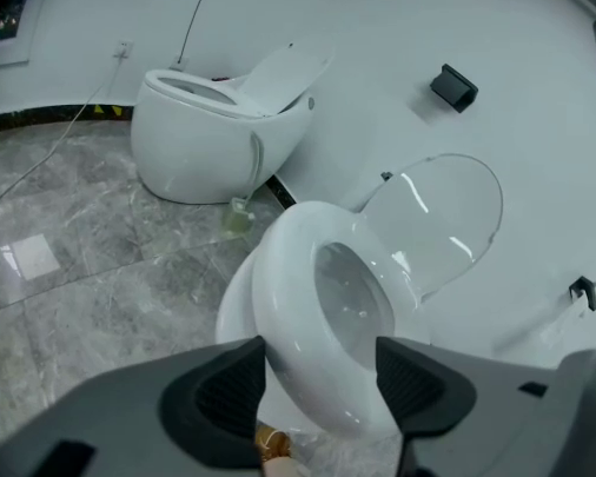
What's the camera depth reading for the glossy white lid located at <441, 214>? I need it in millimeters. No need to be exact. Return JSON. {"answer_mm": 402}
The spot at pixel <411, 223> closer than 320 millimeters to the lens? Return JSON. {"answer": false}
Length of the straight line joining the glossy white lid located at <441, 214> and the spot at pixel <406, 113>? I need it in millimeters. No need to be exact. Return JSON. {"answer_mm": 554}
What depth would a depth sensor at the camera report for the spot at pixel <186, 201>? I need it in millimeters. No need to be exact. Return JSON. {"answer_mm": 695}
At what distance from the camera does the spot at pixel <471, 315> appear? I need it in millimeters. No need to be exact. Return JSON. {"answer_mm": 557}
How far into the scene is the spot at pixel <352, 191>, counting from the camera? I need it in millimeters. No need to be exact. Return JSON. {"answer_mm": 852}
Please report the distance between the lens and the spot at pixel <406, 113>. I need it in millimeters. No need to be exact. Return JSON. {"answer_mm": 626}
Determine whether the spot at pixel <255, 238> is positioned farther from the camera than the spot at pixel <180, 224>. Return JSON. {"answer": true}
